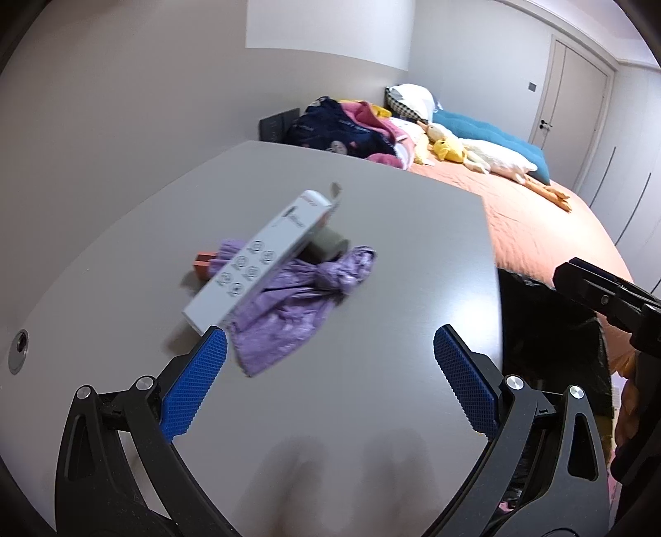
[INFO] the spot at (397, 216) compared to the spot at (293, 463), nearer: the spot at (293, 463)
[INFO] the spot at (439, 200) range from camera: 357 millimetres
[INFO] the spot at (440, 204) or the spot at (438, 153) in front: the spot at (440, 204)
